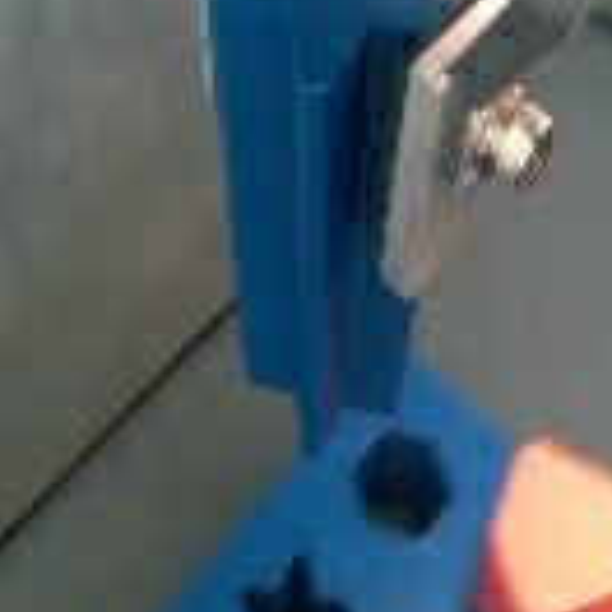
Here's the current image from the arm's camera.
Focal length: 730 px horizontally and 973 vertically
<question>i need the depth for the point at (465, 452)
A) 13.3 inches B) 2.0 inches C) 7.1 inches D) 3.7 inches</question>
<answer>A)</answer>
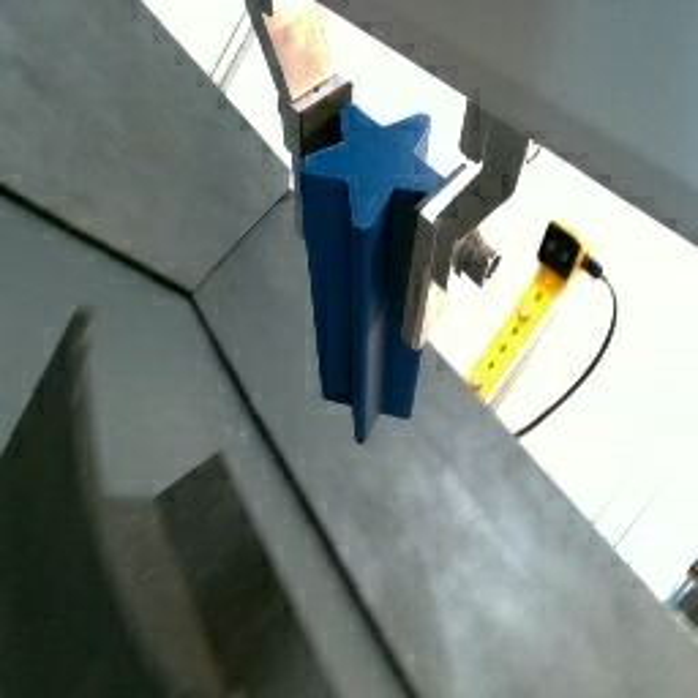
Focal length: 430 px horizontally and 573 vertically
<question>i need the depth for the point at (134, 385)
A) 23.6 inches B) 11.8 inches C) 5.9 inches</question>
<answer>B)</answer>
